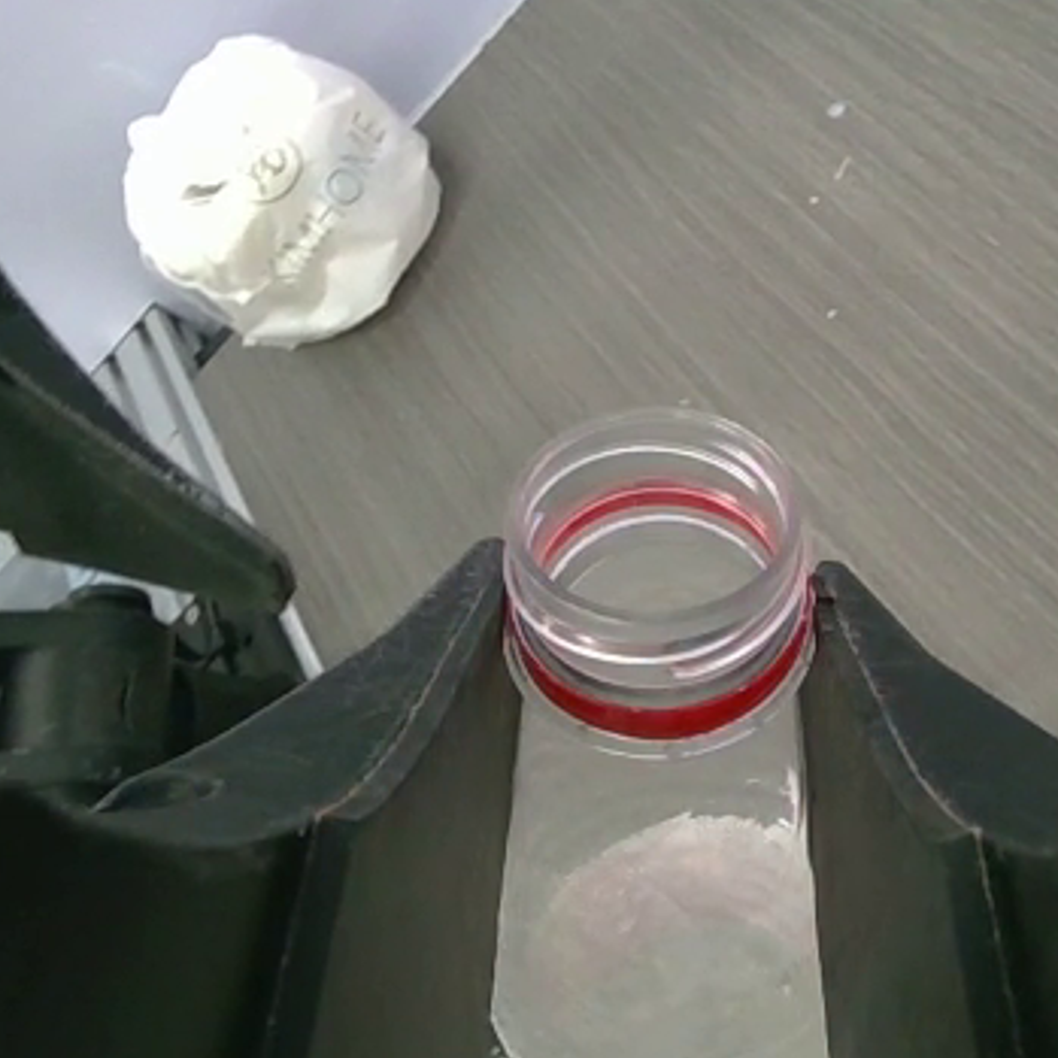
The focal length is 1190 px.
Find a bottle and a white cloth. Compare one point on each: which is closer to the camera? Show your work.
Bottle: at (656, 1007), depth ≈ 14.3 cm
White cloth: at (277, 183), depth ≈ 55.3 cm
Comparison: 14.3 < 55.3
Answer: bottle
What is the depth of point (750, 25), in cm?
55.7
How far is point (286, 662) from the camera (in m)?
0.56
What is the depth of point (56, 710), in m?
0.40
